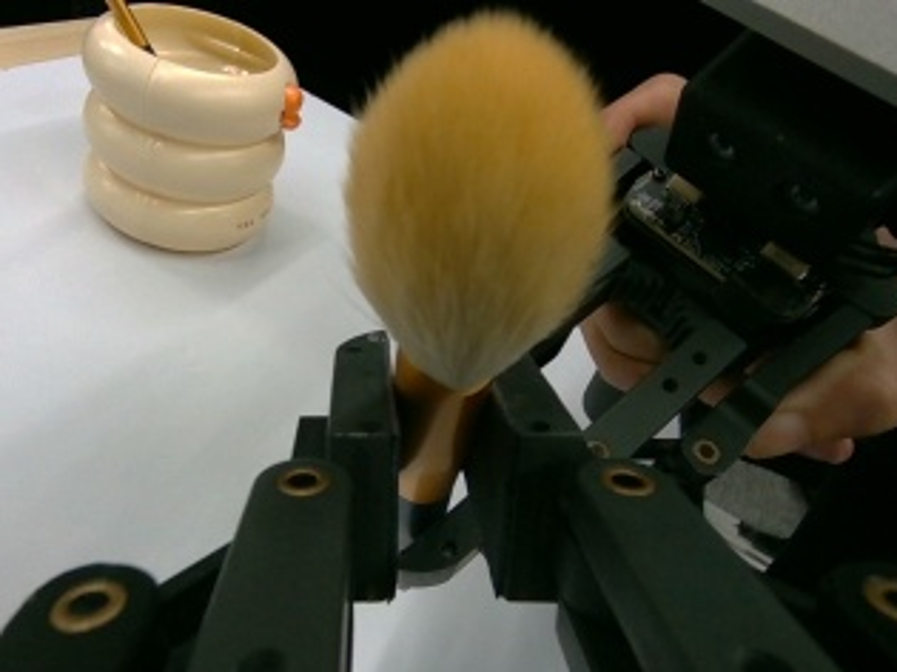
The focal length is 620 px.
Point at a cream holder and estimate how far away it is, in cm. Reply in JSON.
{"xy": [189, 106], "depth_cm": 27.5}
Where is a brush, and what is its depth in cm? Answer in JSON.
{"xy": [479, 186], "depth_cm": 6.0}
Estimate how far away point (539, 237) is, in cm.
6.2
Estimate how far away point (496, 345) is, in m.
0.07
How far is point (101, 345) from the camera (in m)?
0.28
